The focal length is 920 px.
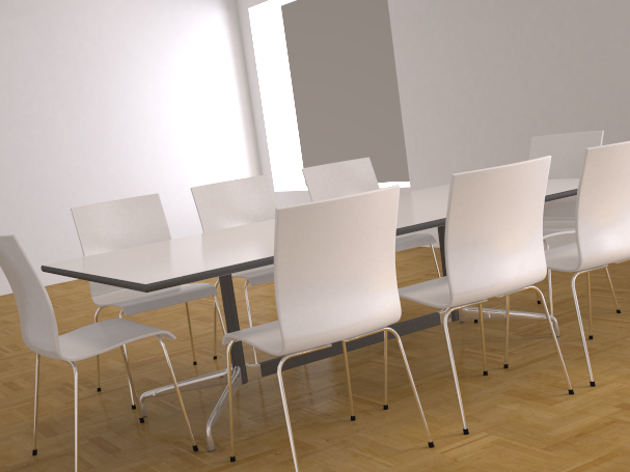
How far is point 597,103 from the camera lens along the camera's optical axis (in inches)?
244

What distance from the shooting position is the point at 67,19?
890 centimetres

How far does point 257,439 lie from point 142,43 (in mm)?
6592

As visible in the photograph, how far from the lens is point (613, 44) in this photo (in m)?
6.00

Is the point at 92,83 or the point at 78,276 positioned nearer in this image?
the point at 78,276

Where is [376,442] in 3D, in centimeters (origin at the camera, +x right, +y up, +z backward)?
(22, -75, -332)

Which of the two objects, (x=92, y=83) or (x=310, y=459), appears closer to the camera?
(x=310, y=459)

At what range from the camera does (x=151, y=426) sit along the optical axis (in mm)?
3858

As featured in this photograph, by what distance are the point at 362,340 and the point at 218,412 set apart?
92 cm

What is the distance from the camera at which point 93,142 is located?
9061 mm

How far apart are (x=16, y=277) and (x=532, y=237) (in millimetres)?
1904

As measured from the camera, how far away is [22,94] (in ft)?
28.5

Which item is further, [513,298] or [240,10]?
[240,10]

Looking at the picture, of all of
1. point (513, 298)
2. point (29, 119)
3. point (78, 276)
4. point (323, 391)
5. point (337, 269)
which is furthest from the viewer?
point (29, 119)

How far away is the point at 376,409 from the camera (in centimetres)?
370

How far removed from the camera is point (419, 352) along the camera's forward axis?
14.7 ft

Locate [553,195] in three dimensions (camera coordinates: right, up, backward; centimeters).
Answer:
(102, 17, -401)

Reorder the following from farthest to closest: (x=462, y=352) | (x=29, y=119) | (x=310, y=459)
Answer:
(x=29, y=119)
(x=462, y=352)
(x=310, y=459)

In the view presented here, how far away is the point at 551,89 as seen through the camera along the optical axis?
21.3 feet

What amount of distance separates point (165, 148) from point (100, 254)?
216 inches

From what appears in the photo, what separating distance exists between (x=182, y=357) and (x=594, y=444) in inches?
103

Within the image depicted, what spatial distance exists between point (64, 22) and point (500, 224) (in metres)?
6.67

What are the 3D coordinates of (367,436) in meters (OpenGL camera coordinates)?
(0.20, -0.74, -3.39)
